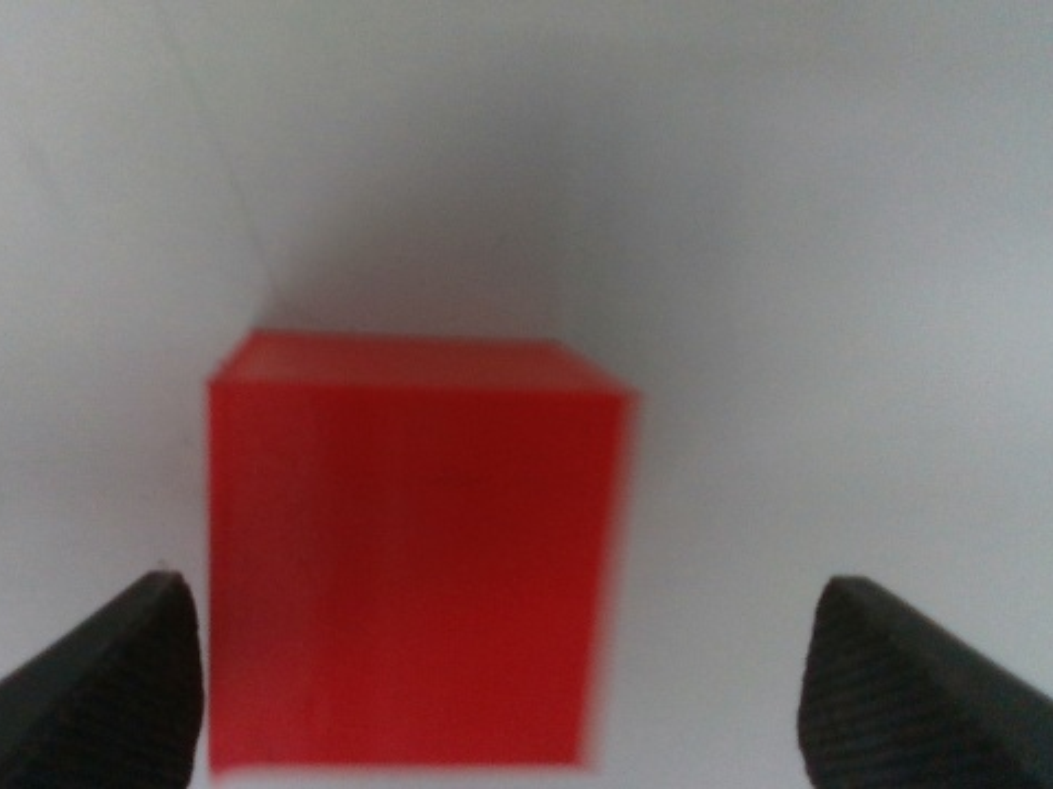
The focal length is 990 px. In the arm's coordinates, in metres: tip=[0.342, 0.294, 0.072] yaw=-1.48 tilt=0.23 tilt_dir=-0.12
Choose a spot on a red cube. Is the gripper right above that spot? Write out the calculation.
Red cube: pixel (415, 557)
Spot straight below the gripper: (487, 614)
Gap right in the image ≈ -0.010 m
Gap up in the image ≈ 0.008 m
Image right, in the arm's axes = (cos(yaw), sin(yaw)) = (cos(-1.48), sin(-1.48)) = (0.091, -0.996)
Image up, in the arm's axes = (-sin(yaw), cos(yaw)) = (0.996, 0.091)
Move = gap right × image right + gap up × image up = -0.010 × (0.091, -0.996) + 0.008 × (0.996, 0.091) = (0.007, 0.011) m
Target = tip + move = (0.342, 0.294) + (0.007, 0.011) = (0.349, 0.305) m
Distance to move = √(0.007² + 0.011²) = 0.013 m
Lined up (within 0.02 m)? 0.013 < 0.02, so yes
